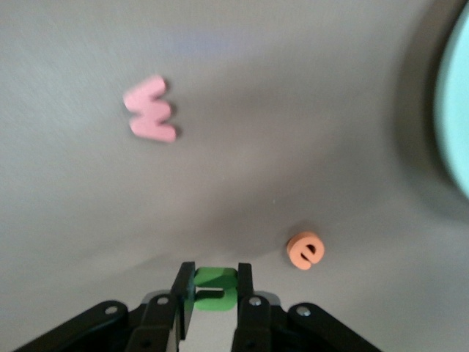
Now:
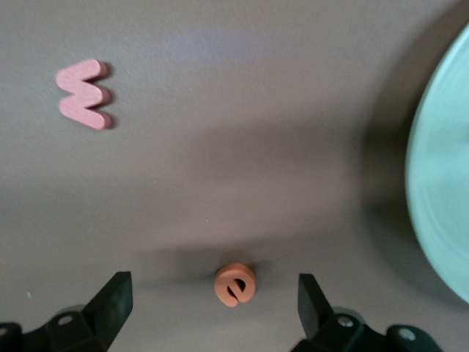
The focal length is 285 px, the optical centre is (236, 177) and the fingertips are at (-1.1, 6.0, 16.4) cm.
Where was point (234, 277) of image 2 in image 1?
[305, 244]
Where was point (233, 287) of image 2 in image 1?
[305, 253]
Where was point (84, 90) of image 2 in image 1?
[152, 109]
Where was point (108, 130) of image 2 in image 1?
[177, 140]
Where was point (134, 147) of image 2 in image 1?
[202, 151]
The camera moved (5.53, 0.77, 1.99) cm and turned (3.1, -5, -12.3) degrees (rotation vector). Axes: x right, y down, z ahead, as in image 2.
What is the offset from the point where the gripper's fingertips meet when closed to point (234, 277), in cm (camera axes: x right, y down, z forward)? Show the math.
Same point in image 1: (305, 244)
Lens distortion: small
Corrected for the turn = (305, 244) rotated by (-3.1, 5, 12.3) degrees = (315, 279)
Parallax in x = 315 − 234 = 81 px
Pixels from centre = 315 − 236 = 79 px
Depth = (focal length × move right − pixels from centre × move ahead) / parallax = (285 × 5.53 − 79 × 1.99) / 81 = (1576.05 − 157.21) / 81 = 1418.84 / 81 = 17.5 cm
Right of the camera = (x − centre x) × depth / focal length = (234 − 236) × 17.5 / 285 = -0.1 cm
Down from the camera = (y − centre y) × depth / focal length = (277 − 177) × 17.5 / 285 = 6.1 cm
Offset = (right, down, depth) − fingertips = (-0.1, 6.1, 17.5) − (-1.1, 6.0, 16.4) = (1.0, 0.1, 1.1) cm
Between the fingers? maybe
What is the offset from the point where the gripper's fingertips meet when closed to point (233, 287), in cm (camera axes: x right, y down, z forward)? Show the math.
Same point in image 1: (305, 253)
Lens distortion: small
Corrected for the turn = (305, 253) rotated by (-3.1, 5, 12.3) degrees = (313, 288)
Parallax in x = 313 − 233 = 80 px
Pixels from centre = 313 − 236 = 77 px
Depth = (focal length × move right − pixels from centre × move ahead) / parallax = (285 × 5.53 − 77 × 1.99) / 80 = (1576.05 − 153.23) / 80 = 1422.82 / 80 = 17.8 cm
Right of the camera = (x − centre x) × depth / focal length = (233 − 236) × 17.8 / 285 = -0.2 cm
Down from the camera = (y − centre y) × depth / focal length = (287 − 177) × 17.8 / 285 = 6.9 cm
Offset = (right, down, depth) − fingertips = (-0.2, 6.9, 17.8) − (-1.1, 6.0, 16.4) = (0.9, 0.9, 1.4) cm
Between the fingers? maybe
